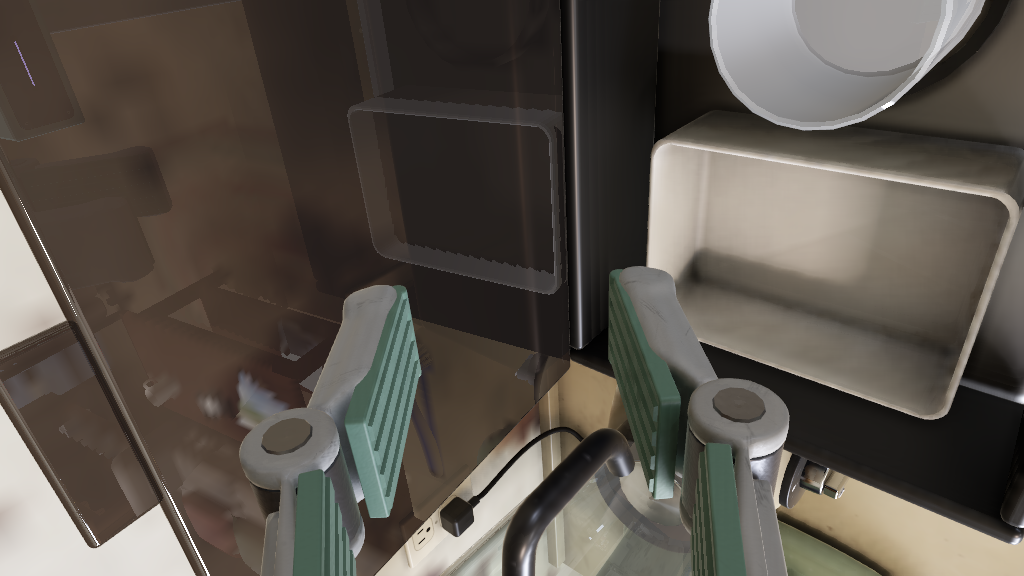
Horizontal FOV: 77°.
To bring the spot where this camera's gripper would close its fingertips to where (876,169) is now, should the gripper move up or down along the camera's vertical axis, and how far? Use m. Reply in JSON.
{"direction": "up", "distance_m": 0.062}

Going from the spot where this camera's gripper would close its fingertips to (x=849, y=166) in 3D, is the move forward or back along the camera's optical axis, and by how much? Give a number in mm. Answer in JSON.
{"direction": "forward", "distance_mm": 126}

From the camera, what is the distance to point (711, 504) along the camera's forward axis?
8.5 cm

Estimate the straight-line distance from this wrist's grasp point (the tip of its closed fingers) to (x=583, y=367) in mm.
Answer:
613

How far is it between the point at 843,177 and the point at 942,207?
45mm

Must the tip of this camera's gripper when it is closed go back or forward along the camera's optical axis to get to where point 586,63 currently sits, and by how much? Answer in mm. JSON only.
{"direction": "forward", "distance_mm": 160}

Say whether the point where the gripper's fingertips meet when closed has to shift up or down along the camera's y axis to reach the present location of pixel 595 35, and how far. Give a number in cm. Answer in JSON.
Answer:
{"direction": "up", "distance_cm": 13.1}

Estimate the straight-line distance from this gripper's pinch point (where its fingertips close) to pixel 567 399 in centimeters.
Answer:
66.2

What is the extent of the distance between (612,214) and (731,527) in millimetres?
283

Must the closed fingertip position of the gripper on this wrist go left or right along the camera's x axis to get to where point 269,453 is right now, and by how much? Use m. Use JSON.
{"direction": "left", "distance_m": 0.037}

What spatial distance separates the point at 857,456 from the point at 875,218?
11.7 centimetres

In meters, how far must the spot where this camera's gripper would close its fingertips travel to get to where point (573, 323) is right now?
0.230

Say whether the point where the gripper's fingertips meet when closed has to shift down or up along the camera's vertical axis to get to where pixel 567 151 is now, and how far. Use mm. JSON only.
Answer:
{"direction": "up", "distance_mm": 81}

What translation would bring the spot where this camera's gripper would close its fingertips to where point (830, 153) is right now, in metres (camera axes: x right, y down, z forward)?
(0.137, -0.073, 0.140)

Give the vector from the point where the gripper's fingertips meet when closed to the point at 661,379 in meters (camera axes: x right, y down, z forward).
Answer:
(0.025, 0.001, -0.028)

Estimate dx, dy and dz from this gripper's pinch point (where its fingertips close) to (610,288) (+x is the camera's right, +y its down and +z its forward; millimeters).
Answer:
(21, -15, 3)

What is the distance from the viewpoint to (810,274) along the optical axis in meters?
0.352

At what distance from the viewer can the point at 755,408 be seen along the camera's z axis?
0.320 ft

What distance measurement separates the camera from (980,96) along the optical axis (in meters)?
0.272

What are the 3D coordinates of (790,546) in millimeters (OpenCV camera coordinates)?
(267, 248, 614)
